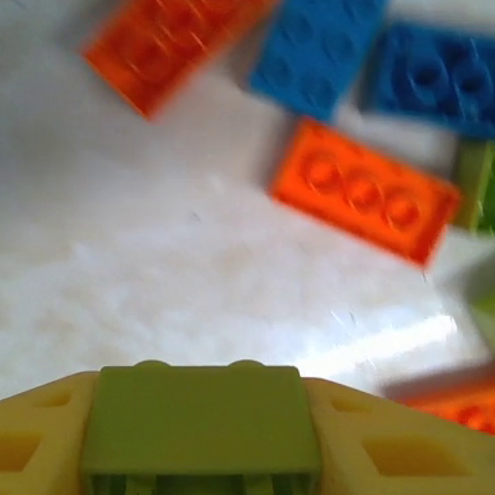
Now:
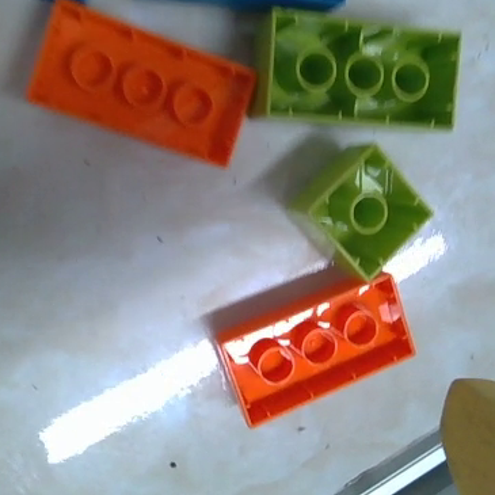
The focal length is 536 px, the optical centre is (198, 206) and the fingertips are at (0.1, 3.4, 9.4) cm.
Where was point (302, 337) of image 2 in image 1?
[466, 417]
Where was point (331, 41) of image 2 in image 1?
out of view
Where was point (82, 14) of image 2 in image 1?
[323, 133]
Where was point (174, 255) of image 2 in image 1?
[363, 331]
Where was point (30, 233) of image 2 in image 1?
[248, 298]
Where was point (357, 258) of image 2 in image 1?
out of view
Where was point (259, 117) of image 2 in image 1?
[461, 229]
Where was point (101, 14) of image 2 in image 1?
[339, 134]
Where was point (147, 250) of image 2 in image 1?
[341, 323]
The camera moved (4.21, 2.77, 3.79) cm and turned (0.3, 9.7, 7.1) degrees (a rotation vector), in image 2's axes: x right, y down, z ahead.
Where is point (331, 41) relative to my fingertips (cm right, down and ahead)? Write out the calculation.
In image 1: out of view, so can't triangulate
Depth ~ 16.6 cm
Right of the camera = (x - centre x) * depth / focal length = (331 - 198) * 16.6 / 536 = 4.1 cm
Down from the camera = (y - centre y) * depth / focal length = (41 - 206) * 16.6 / 536 = -5.1 cm
From the fingertips = (right, down, depth) - fingertips = (4.1, -5.1, 16.6) - (0.1, 3.4, 9.4) = (4.0, -8.5, 7.2) cm
Between the fingers? no
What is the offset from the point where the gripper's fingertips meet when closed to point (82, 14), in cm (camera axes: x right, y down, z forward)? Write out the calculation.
In image 1: (323, 133)
Lens distortion: small
With the camera's turn undone = (323, 133) rotated by (-0.3, -9.7, -7.1) degrees = (221, 129)
Shift in x = 221 - 82 = 139 px
Pixels from centre = 221 - 198 = 23 px
Depth = (focal length * move right - pixels from centre * move ahead) / shift = (536 * 4.21 - 23 * 3.79) / 139 = (2256.56 - 87.17) / 139 = 2169.39 / 139 = 15.6 cm
Right of the camera = (x - centre x) * depth / focal length = (82 - 198) * 15.6 / 536 = -3.4 cm
Down from the camera = (y - centre y) * depth / focal length = (14 - 206) * 15.6 / 536 = -5.6 cm
From the fingertips = (right, down, depth) - fingertips = (-3.4, -5.6, 15.6) - (0.1, 3.4, 9.4) = (-3.5, -9.0, 6.2) cm
Between the fingers? no
